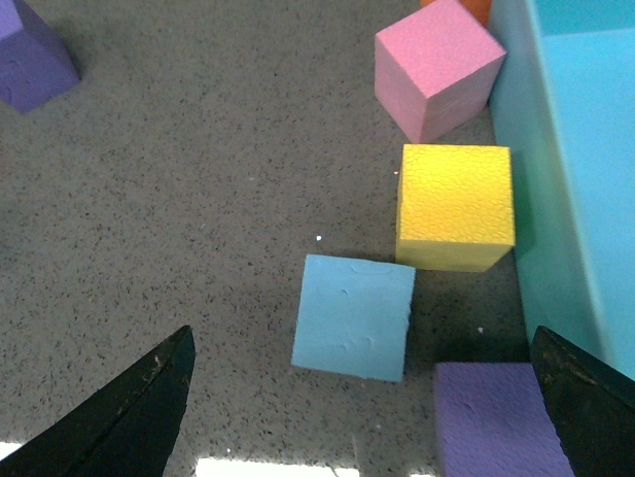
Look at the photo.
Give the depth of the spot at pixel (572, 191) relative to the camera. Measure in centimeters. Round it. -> Roughly 17 centimeters.
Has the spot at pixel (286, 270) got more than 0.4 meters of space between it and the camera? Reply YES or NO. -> NO.
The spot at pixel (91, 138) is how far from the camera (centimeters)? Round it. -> Roughly 34 centimeters.
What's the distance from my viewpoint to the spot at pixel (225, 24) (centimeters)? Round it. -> Roughly 36 centimeters.
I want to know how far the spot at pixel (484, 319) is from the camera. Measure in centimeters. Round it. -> Roughly 26 centimeters.
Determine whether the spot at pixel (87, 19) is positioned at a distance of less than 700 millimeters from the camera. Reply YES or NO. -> YES.
